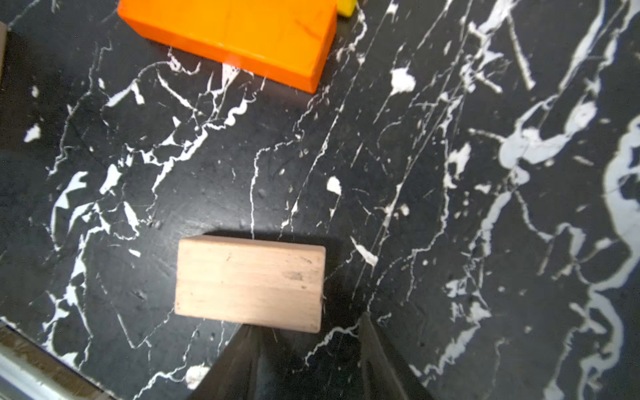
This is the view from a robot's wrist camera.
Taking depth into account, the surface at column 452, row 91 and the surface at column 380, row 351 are 10.0 cm apart.
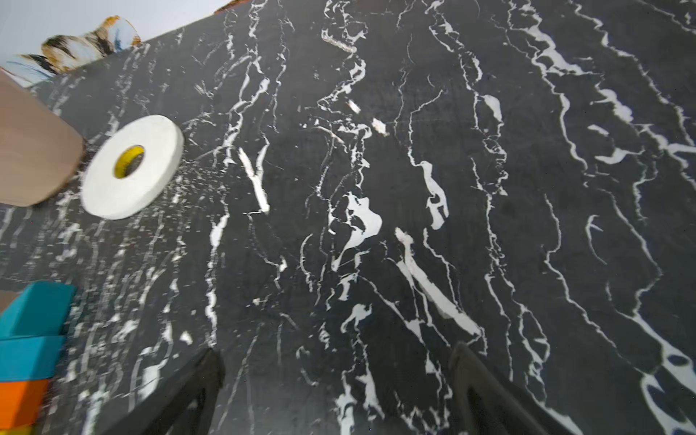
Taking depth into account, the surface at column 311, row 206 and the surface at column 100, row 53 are 53.9 cm apart.
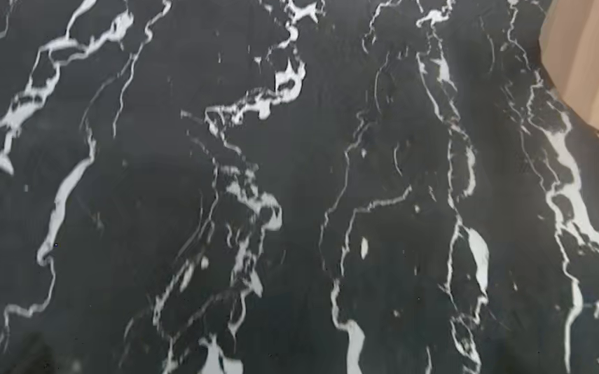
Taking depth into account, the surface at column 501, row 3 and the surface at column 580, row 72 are 8.1 cm apart.
